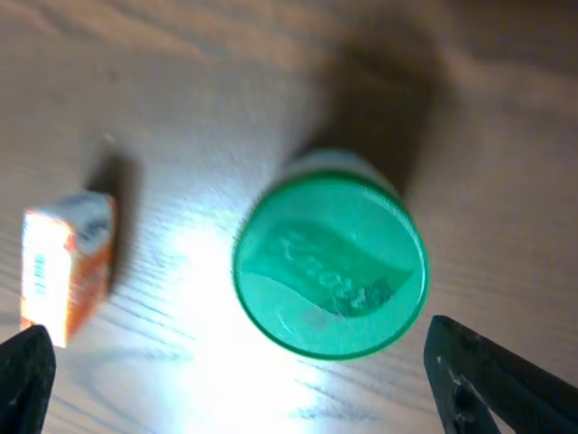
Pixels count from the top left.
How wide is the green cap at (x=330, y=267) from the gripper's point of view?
Somewhere near 6.4 cm.
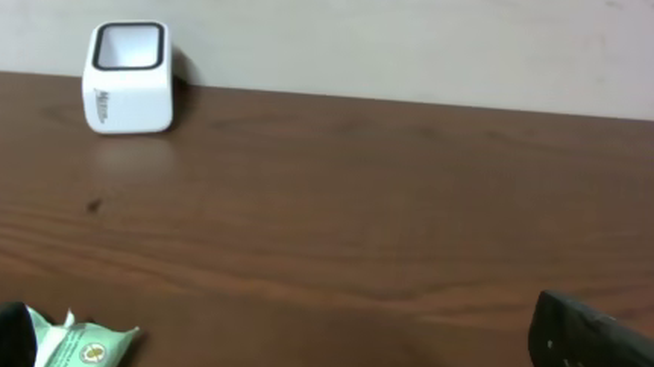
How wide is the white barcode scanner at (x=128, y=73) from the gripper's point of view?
Somewhere near 8.7 cm.
